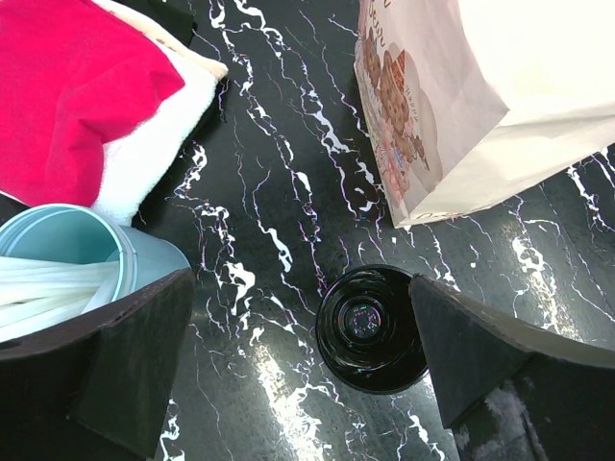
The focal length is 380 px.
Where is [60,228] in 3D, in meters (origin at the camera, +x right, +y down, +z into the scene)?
(-0.209, -0.005, 0.311)

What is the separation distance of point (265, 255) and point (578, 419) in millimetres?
369

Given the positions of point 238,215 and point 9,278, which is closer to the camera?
point 9,278

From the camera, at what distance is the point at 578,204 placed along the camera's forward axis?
0.423 metres

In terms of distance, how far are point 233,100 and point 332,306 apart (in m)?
0.283

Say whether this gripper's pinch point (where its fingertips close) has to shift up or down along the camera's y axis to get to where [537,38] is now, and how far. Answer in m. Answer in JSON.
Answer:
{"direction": "up", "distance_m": 0.107}

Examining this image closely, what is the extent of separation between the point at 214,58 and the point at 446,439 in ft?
1.668

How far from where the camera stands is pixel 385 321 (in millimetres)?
339

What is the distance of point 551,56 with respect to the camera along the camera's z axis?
6.44 inches

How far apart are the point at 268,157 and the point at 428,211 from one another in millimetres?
193

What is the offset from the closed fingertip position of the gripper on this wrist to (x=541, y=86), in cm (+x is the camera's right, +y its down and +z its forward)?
(10.3, -8.4, 1.2)

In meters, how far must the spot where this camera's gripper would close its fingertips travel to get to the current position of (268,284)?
0.269

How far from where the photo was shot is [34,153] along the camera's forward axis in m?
0.386

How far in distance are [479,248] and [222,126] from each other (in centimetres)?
32.8

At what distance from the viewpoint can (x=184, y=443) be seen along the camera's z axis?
38.4 centimetres

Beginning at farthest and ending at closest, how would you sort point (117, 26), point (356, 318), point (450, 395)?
point (117, 26) → point (356, 318) → point (450, 395)

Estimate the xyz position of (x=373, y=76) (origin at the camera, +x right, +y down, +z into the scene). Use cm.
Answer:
(5.8, -14.2, 33.6)

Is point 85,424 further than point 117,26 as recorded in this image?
No

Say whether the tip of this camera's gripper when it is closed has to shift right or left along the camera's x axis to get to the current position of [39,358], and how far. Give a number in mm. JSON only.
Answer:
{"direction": "left", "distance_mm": 44}

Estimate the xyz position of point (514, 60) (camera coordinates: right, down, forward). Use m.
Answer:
(0.091, -0.077, 0.164)

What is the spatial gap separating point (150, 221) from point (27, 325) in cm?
17.9

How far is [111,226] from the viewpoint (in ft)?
0.900

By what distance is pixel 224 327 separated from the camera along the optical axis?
1.327ft

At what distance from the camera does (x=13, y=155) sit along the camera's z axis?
1.283ft

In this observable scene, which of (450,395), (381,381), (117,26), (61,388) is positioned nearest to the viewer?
(61,388)

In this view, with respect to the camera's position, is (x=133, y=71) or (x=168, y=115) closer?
(x=133, y=71)

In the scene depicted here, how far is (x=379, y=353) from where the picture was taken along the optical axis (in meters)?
0.315
